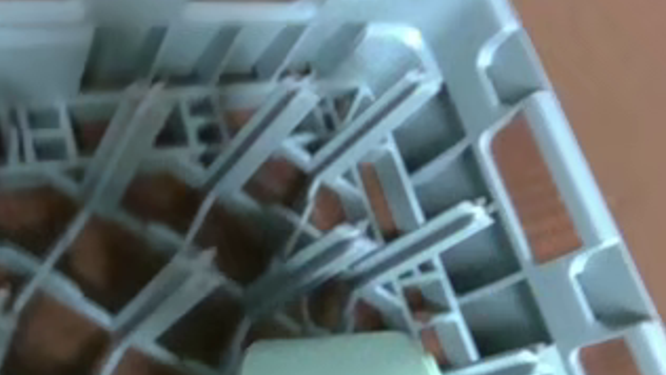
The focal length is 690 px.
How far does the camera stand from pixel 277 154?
313 millimetres

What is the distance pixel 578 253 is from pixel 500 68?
84mm

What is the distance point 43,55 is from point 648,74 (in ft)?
1.079

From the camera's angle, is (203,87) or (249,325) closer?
(249,325)

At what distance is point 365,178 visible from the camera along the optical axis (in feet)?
1.106

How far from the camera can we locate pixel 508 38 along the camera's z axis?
29.6 centimetres

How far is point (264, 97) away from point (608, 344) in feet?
0.574

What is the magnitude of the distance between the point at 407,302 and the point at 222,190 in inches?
3.91

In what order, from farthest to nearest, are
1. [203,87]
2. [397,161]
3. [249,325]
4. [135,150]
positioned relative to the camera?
[397,161] → [203,87] → [249,325] → [135,150]

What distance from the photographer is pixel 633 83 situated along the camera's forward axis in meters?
0.412

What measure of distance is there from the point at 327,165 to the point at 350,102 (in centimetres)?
4.8

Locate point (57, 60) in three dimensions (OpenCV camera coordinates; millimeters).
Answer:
(-100, -46, 242)

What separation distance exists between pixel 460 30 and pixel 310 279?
13.8 centimetres

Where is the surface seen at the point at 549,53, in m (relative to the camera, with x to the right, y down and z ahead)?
(0.138, -0.086, 0.454)

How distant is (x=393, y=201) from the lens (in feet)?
1.112

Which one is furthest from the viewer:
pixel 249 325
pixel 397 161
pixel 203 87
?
pixel 397 161

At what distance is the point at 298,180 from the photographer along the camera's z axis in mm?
315

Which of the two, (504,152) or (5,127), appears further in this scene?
(504,152)

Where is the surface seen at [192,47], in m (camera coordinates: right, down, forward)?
(-0.056, -0.056, 0.272)

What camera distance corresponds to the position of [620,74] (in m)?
0.418

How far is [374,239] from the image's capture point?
1.021 feet

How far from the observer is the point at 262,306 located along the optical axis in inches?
10.52

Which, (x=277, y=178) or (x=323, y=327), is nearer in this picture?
(x=323, y=327)
